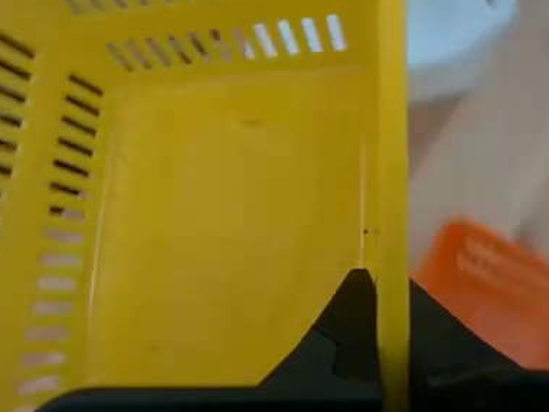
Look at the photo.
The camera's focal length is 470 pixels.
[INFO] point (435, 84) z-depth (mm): 417
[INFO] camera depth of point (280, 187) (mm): 182
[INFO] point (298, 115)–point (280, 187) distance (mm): 31
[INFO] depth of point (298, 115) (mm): 188
